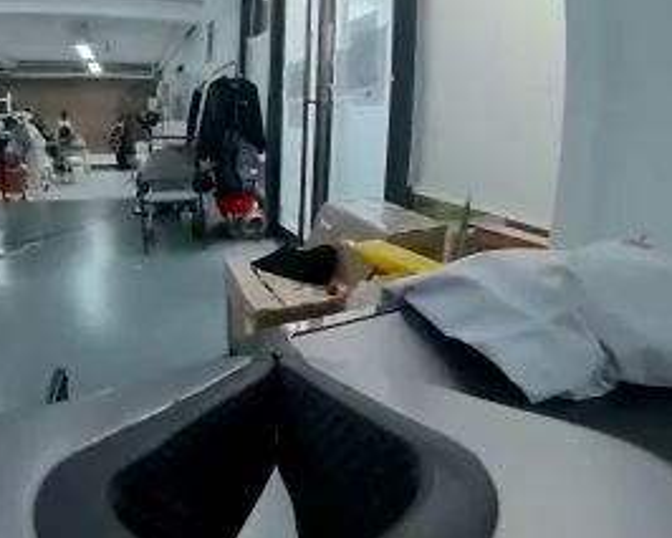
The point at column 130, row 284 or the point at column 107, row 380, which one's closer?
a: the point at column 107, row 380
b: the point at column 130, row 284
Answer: a
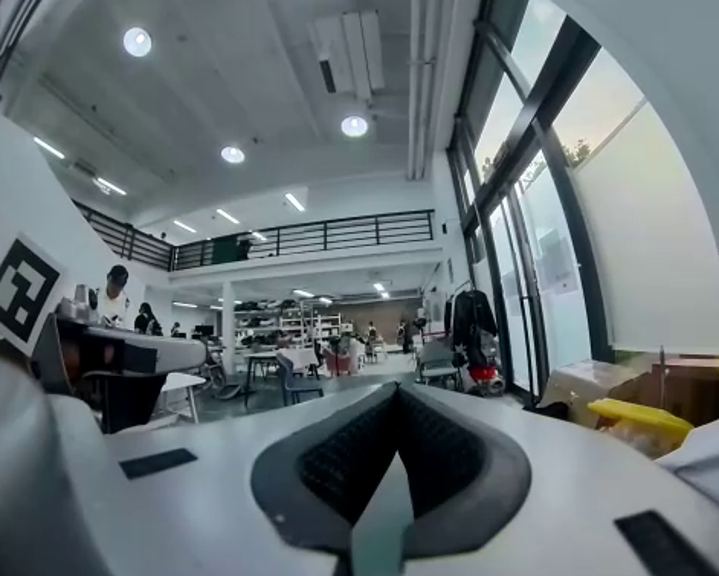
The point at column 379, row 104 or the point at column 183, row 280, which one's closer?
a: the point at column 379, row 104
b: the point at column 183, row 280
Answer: a
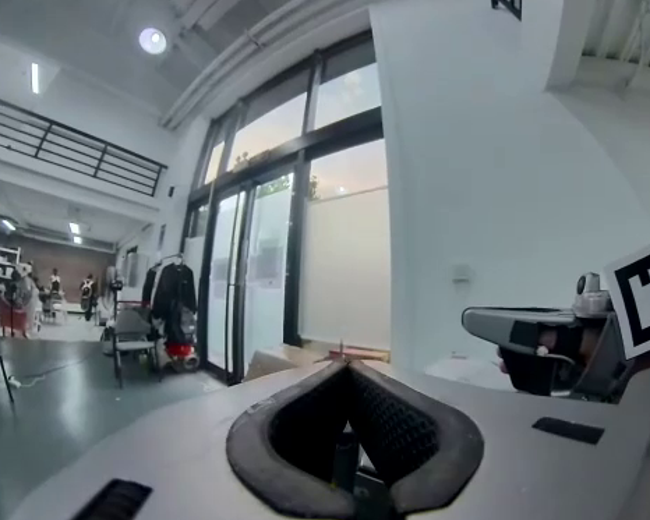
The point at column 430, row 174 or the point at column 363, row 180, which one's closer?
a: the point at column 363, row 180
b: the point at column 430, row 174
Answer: b
